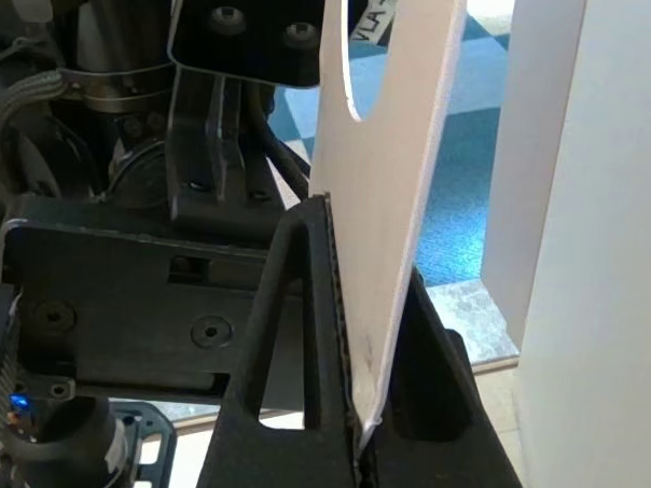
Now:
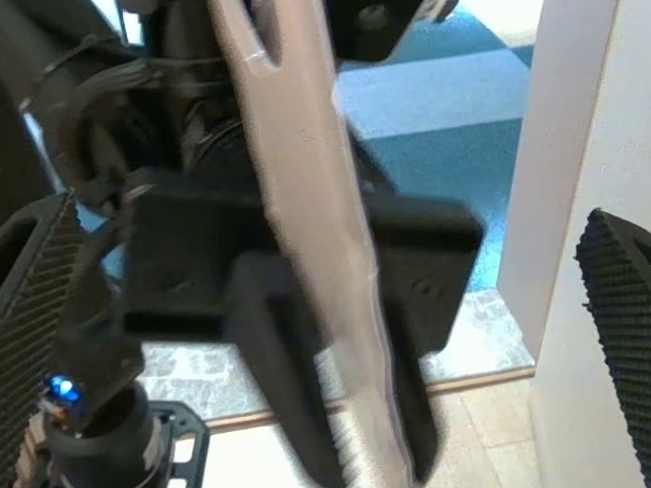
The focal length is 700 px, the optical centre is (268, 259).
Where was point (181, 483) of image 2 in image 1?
[146, 485]
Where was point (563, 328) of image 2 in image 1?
[543, 318]
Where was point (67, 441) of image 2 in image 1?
[24, 445]
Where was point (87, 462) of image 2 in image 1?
[46, 467]
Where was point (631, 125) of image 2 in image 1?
[601, 116]
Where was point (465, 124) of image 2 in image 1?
[447, 115]
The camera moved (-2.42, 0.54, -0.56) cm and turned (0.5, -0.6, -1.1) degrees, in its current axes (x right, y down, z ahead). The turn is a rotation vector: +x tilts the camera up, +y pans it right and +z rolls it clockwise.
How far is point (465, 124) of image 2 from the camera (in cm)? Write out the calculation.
Match in image 1: (447, 115)
Lens distortion: small
Corrected for the turn = (447, 115) rotated by (-0.5, 0.6, 1.1) degrees = (457, 125)
Shift in x = 457 - 465 = -8 px, too small to triangulate
Depth by eye ≈ 201.4 cm
